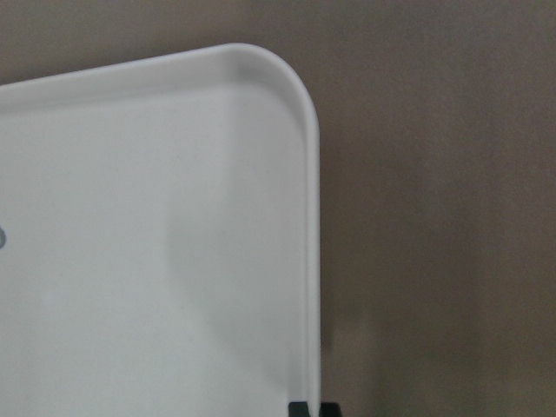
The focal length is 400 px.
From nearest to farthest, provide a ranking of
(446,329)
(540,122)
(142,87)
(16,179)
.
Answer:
(540,122) → (446,329) → (142,87) → (16,179)

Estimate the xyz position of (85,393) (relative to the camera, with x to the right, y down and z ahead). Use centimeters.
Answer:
(-10.4, 10.0, 21.5)

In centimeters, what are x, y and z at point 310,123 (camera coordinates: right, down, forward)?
(1.3, -3.4, 16.3)

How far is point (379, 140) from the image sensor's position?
6.85 inches

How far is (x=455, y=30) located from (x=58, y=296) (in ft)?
0.763

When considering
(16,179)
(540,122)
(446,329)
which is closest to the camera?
(540,122)

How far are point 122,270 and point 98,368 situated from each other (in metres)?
0.055

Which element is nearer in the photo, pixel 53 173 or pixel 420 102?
pixel 420 102

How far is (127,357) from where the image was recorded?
8.17 inches

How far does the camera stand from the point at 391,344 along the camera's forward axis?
182 mm

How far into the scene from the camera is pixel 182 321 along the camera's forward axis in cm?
20.1

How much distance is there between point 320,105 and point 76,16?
152mm

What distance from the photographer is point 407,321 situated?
17.8cm

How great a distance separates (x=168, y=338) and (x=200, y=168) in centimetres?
8.7

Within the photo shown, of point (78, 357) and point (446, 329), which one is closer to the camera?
point (446, 329)

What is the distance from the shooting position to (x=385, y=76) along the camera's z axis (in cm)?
17.0

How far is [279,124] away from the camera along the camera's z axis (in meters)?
0.180

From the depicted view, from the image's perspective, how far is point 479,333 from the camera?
168 mm

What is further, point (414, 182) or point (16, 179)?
point (16, 179)

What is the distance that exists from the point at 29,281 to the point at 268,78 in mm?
174

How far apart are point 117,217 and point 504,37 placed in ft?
0.629

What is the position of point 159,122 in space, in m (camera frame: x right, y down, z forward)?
(-0.060, -0.042, 0.200)

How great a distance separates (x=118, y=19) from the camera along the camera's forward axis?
8.45 inches
